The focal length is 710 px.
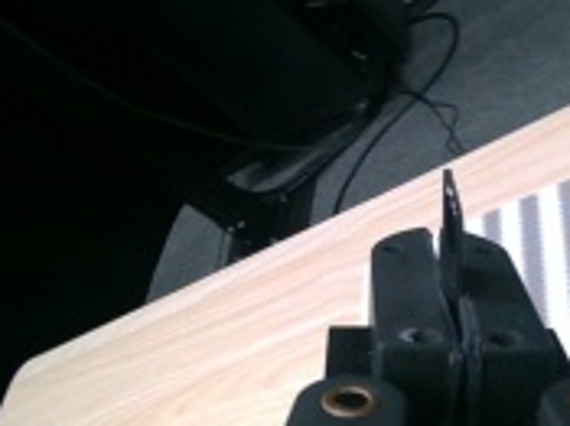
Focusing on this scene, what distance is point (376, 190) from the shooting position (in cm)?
158.6

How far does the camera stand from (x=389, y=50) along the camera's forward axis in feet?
5.710

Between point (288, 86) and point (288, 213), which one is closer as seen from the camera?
point (288, 86)

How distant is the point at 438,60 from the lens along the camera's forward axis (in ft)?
5.508

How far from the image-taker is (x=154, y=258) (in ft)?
5.687

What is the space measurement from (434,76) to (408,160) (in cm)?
24.4

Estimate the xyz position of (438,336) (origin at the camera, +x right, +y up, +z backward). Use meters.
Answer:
(0.018, -0.014, -0.081)

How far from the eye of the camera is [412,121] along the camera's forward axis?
1.627 metres

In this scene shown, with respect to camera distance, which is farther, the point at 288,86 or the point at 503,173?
the point at 288,86

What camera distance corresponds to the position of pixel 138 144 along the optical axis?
161.9 cm

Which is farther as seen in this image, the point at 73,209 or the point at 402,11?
the point at 402,11

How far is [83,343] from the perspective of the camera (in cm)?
67.8

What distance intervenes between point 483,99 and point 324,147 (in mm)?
447

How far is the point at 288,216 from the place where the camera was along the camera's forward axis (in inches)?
71.18

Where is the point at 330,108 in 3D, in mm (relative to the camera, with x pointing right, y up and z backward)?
(115, 252, -1726)

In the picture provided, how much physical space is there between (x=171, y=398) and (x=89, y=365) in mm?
156

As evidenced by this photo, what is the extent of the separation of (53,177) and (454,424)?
1.586 metres

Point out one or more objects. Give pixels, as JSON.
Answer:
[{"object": "thin handle", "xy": [447, 226]}]
